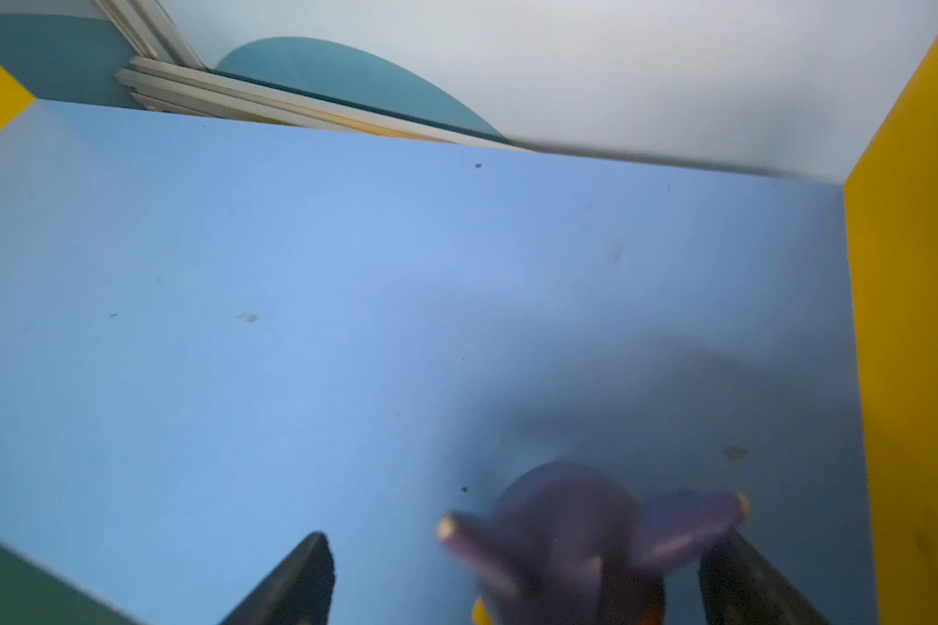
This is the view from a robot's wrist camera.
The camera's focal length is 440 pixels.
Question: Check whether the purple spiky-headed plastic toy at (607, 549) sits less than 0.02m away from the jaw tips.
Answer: Nope.

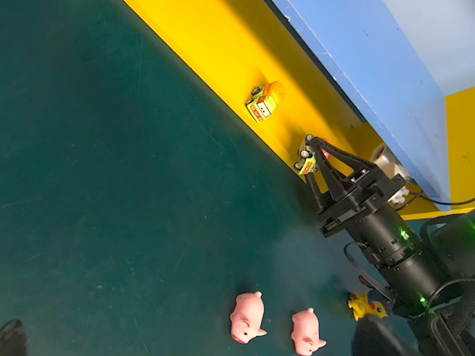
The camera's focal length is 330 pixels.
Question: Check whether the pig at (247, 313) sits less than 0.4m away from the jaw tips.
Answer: Yep.

